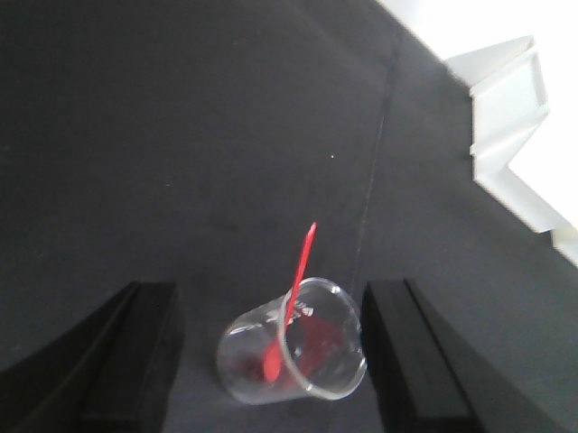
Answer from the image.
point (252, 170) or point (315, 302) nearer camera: Point (315, 302)
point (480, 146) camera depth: 566 millimeters
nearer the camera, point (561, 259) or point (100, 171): Point (100, 171)
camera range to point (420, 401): 74 millimeters
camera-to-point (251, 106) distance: 384 millimeters
